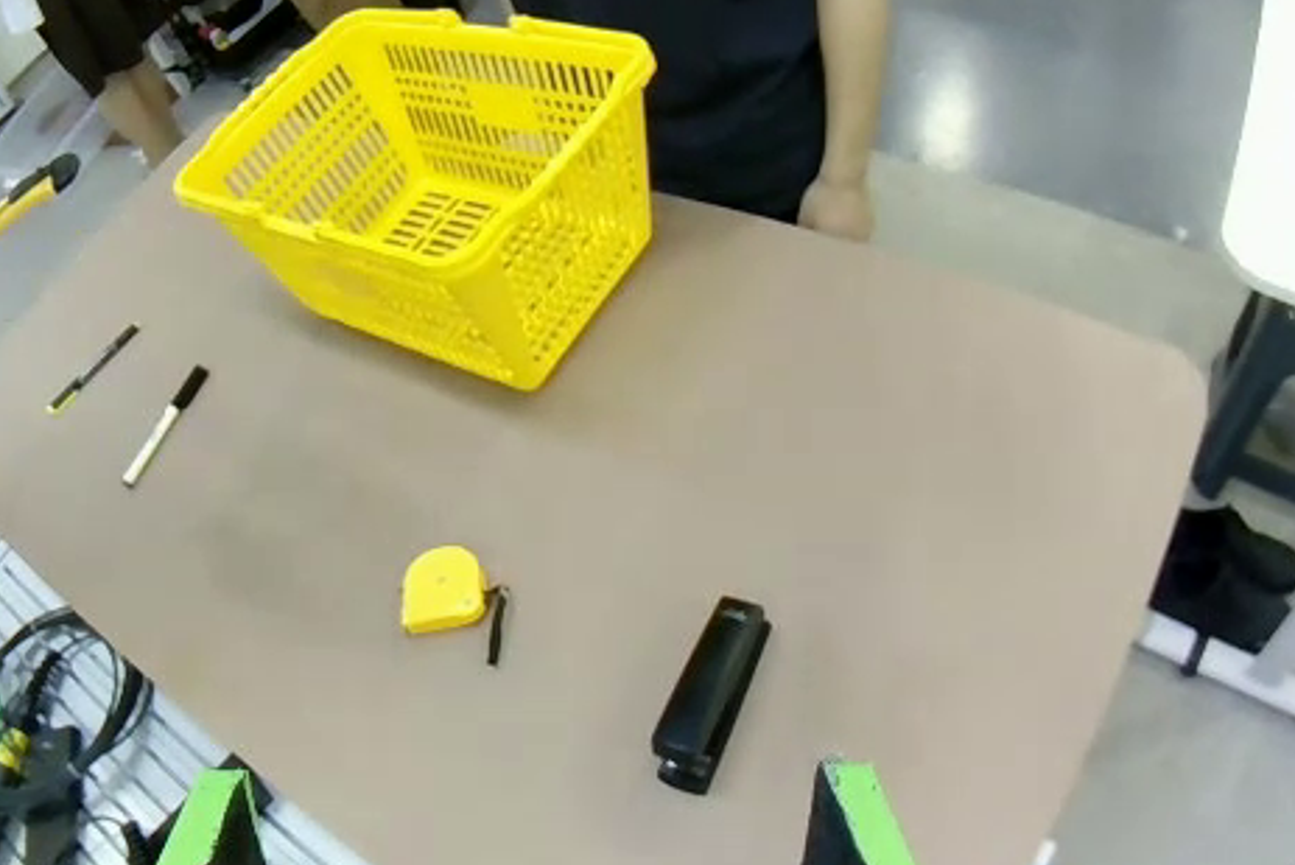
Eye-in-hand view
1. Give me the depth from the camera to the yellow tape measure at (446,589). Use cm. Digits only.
70.3
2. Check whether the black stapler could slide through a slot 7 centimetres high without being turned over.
yes
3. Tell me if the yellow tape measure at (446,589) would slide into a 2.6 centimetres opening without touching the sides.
no
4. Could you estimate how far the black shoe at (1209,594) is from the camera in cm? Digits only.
130.5
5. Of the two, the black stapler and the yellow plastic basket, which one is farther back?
yellow plastic basket
